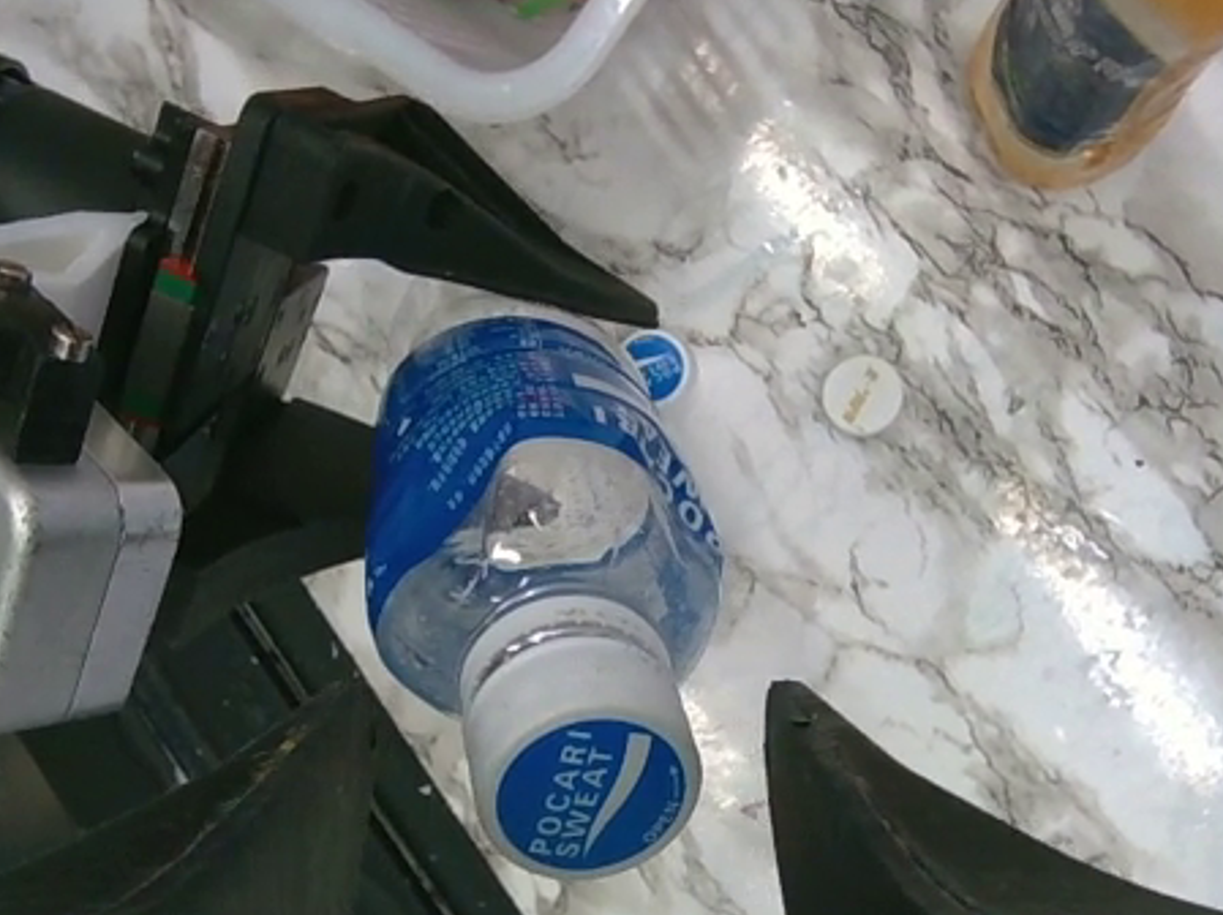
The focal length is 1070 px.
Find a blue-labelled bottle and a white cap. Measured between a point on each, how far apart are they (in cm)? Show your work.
Blue-labelled bottle: at (540, 529), depth ~ 16.4 cm
White cap: at (584, 761), depth ~ 13.4 cm
Difference across the image ~ 3.1 cm
Depth difference = 16.4 - 13.4 = 3.0 cm
Distance = sqrt(difference across the image**2 + depth difference**2) = sqrt(3.1**2 + 3.0**2) = 4.3 cm
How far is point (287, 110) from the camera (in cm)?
16.9
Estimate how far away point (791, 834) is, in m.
0.122
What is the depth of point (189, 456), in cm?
20.8
